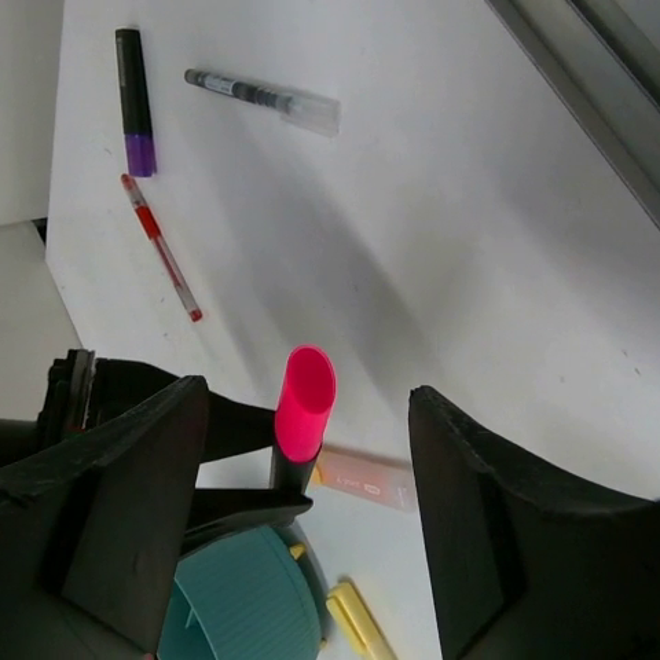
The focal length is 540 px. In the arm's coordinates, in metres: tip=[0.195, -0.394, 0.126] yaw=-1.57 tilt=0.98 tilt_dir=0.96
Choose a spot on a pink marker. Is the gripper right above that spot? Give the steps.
Pink marker: at (307, 398)
Where the gripper would land: (528, 311)
Gap right in the picture ≈ -0.015 m
Gap up in the picture ≈ -0.011 m
Picture right, in the arm's axes = (cos(yaw), sin(yaw)) = (cos(-1.57), sin(-1.57)) = (0.001, -1.000)
Picture up, in the arm's axes = (-sin(yaw), cos(yaw)) = (1.000, 0.001)
Move = gap right × picture right + gap up × picture up = -0.015 × (0.001, -1.000) + (-0.011) × (1.000, 0.001) = (-0.011, 0.015) m
New position = tip + move = (0.195, -0.394) + (-0.011, 0.015) = (0.184, -0.379) m
Distance to move = √((-0.011)² + 0.015²) = 0.019 m
Lined up (within 0.02 m)? 0.019 < 0.02, so yes
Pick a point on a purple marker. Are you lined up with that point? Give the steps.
Purple marker: at (129, 55)
Where the gripper would land: (528, 311)
Gap right in the picture ≈ -0.329 m
Gap up in the picture ≈ 0.114 m
Picture right, in the arm's axes = (cos(yaw), sin(yaw)) = (cos(-1.57), sin(-1.57)) = (0.001, -1.000)
Picture up, in the arm's axes = (-sin(yaw), cos(yaw)) = (1.000, 0.001)
Move = gap right × picture right + gap up × picture up = -0.329 × (0.001, -1.000) + 0.114 × (1.000, 0.001) = (0.114, 0.329) m
New position = tip + move = (0.195, -0.394) + (0.114, 0.329) = (0.309, -0.065) m
Distance to move = √(0.114² + 0.329²) = 0.348 m
Lined up (within 0.02 m)? 0.348 ≥ 0.02, so no
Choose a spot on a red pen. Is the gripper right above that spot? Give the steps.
Red pen: at (132, 191)
Where the gripper would land: (528, 311)
Gap right in the picture ≈ -0.374 m
Gap up in the picture ≈ 0.011 m
Picture right, in the arm's axes = (cos(yaw), sin(yaw)) = (cos(-1.57), sin(-1.57)) = (0.001, -1.000)
Picture up, in the arm's axes = (-sin(yaw), cos(yaw)) = (1.000, 0.001)
Move = gap right × picture right + gap up × picture up = -0.374 × (0.001, -1.000) + 0.011 × (1.000, 0.001) = (0.011, 0.374) m
New position = tip + move = (0.195, -0.394) + (0.011, 0.374) = (0.206, -0.020) m
Distance to move = √(0.011² + 0.374²) = 0.374 m
Lined up (within 0.02 m)? 0.374 ≥ 0.02, so no
